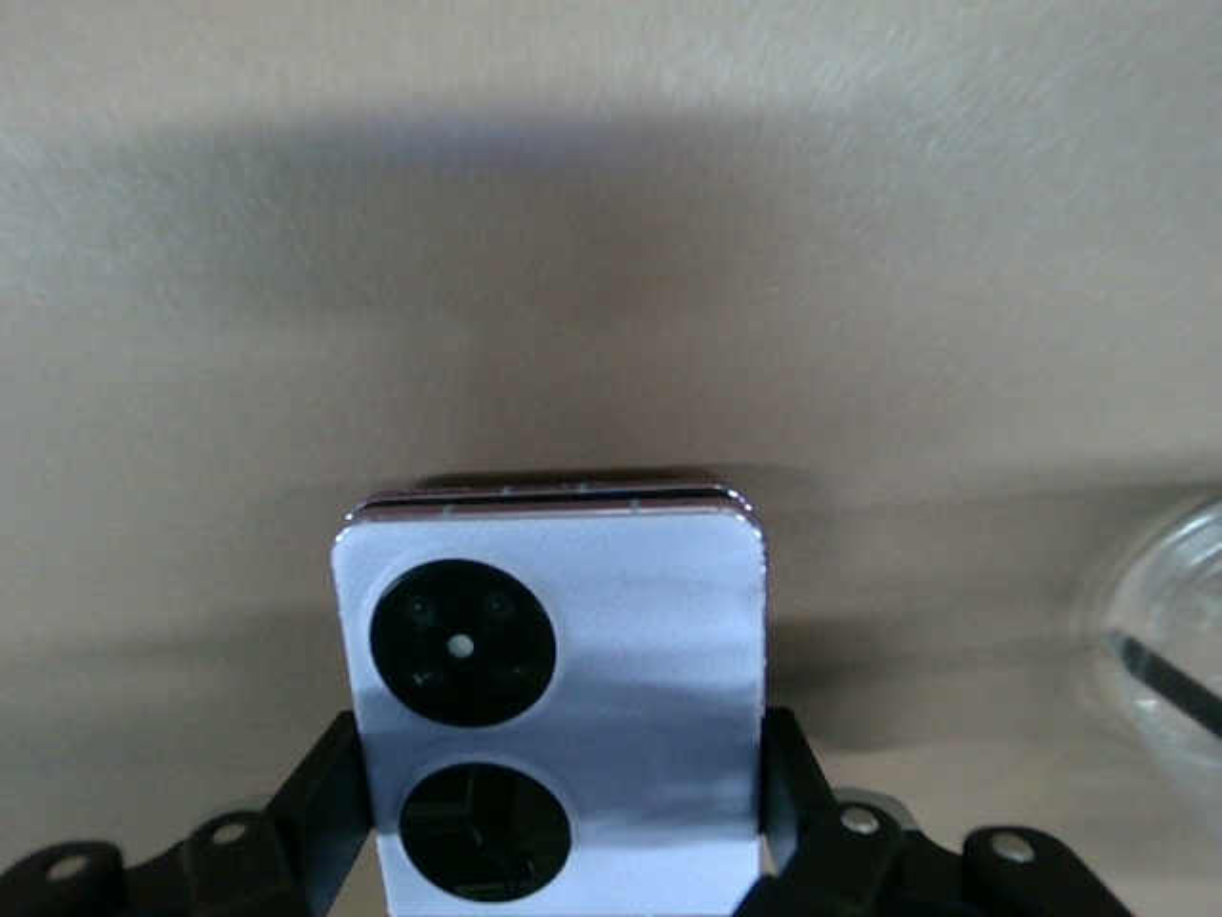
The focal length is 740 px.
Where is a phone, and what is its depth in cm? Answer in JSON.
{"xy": [554, 635], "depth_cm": 12.5}
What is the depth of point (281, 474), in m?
0.139
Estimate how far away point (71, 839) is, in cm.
17.6
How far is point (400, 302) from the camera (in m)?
0.127
